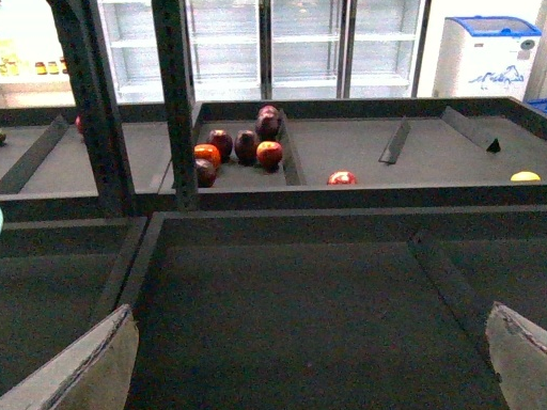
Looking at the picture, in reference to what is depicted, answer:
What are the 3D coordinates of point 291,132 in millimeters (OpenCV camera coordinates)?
(59, -242, 1445)

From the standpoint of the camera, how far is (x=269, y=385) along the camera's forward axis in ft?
1.838

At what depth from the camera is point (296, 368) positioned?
0.587 meters

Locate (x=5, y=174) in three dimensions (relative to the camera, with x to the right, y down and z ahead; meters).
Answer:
(-0.689, -0.078, 1.082)

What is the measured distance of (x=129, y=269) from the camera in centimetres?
74.5

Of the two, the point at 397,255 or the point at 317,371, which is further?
the point at 397,255

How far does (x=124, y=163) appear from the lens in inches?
33.93

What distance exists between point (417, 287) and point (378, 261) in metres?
0.095

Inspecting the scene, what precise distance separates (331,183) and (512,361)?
946 mm

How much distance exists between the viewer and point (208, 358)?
23.81 inches

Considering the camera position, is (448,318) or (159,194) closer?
(448,318)

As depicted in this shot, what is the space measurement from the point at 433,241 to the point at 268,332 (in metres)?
0.404

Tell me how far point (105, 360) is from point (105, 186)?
82.9 centimetres

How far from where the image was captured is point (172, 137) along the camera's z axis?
82.6 centimetres

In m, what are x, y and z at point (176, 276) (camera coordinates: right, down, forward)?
(-0.178, 0.131, 0.777)

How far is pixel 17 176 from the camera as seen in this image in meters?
1.126

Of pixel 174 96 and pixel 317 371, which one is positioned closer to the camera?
pixel 317 371

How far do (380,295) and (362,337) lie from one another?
0.111 m

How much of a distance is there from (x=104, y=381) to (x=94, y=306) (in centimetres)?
62.8

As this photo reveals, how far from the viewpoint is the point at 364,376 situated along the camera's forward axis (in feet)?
1.889

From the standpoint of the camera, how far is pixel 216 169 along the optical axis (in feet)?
3.865
